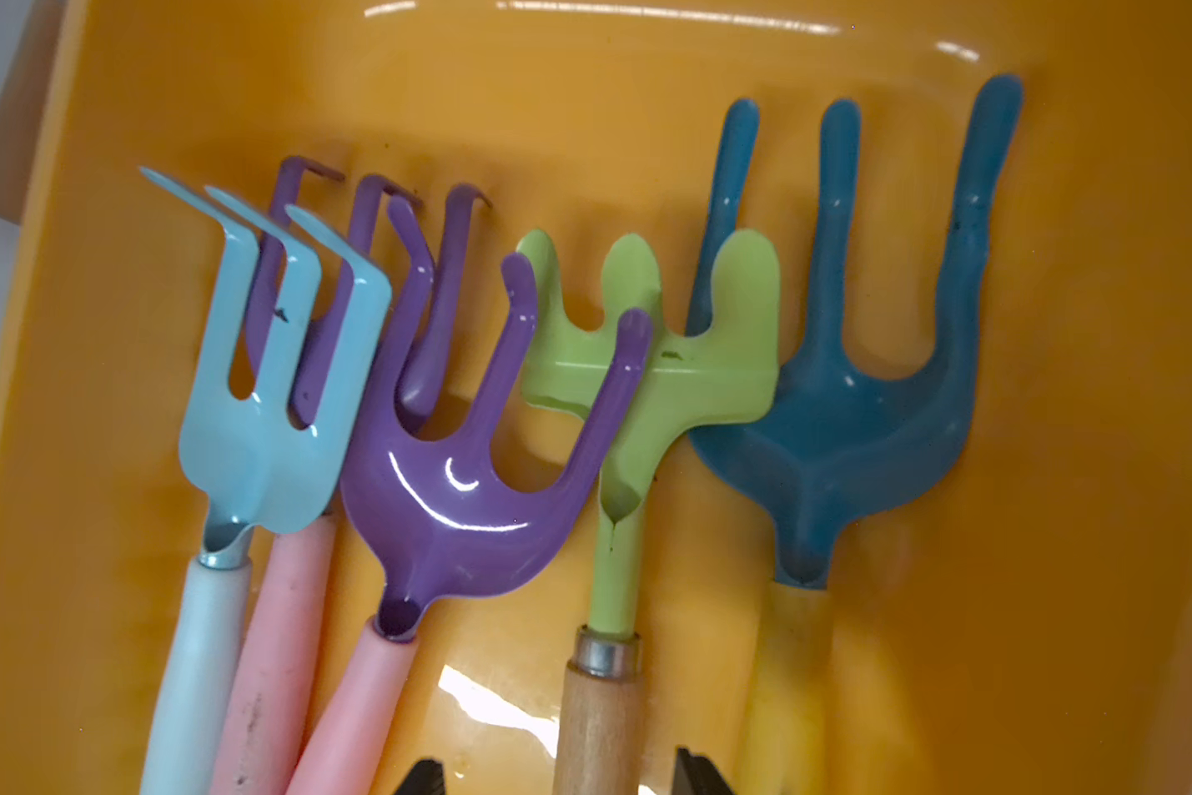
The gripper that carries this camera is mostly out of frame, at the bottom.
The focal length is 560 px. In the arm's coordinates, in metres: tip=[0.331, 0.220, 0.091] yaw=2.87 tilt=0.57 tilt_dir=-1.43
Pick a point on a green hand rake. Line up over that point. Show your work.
Green hand rake: pixel (651, 379)
Where the gripper would land: (632, 678)
Offset right in the image ≈ 0.005 m
Offset up in the image ≈ 0.077 m
Image right, in the arm's axes = (cos(yaw), sin(yaw)) = (cos(2.87), sin(2.87)) = (-0.963, 0.268)
Image up, in the arm's axes = (-sin(yaw), cos(yaw)) = (-0.268, -0.963)
Move = offset right × image right + offset up × image up = 0.005 × (-0.963, 0.268) + 0.077 × (-0.268, -0.963) = (-0.025, -0.073) m
Target = tip + move = (0.331, 0.220) + (-0.025, -0.073) = (0.306, 0.147) m
Length of the move = √((-0.025)² + (-0.073)²) = 0.077 m
Lined up before the move (within 0.02 m)? 0.077 ≥ 0.02, so no
